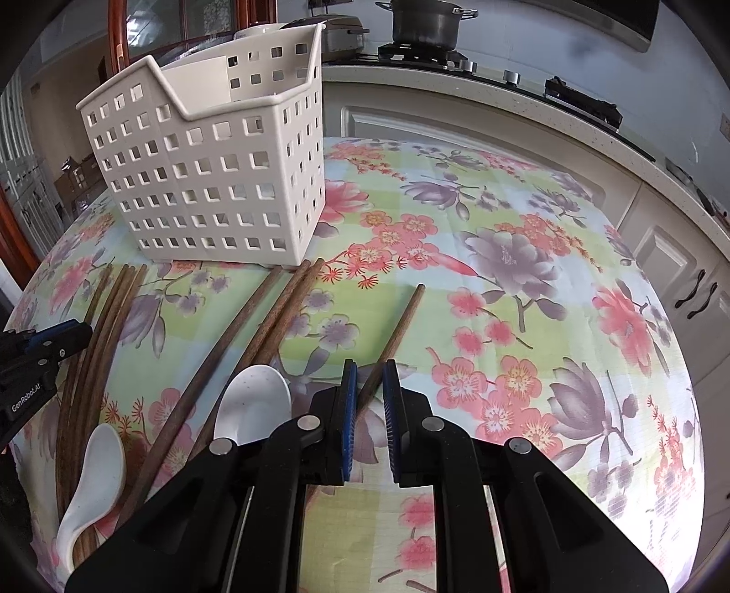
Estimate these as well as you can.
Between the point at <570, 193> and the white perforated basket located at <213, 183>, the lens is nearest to the white perforated basket located at <213, 183>.
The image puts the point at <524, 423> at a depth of 116 millimeters.
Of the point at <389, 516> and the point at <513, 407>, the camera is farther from the point at <513, 407>.
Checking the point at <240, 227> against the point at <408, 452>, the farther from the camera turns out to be the point at <240, 227>.
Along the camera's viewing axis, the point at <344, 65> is 495 millimeters out.
